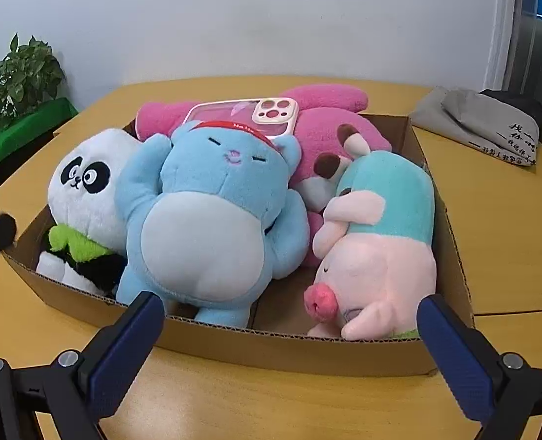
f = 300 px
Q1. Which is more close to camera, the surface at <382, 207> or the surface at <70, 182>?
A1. the surface at <382, 207>

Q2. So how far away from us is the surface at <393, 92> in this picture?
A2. 76.2 cm

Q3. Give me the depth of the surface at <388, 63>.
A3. 79.4 cm

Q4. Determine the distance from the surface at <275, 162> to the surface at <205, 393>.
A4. 21.4 cm

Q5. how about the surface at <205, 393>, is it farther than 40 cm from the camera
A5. nope

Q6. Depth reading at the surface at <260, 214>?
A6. 25.2 cm

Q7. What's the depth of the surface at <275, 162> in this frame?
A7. 26.9 cm

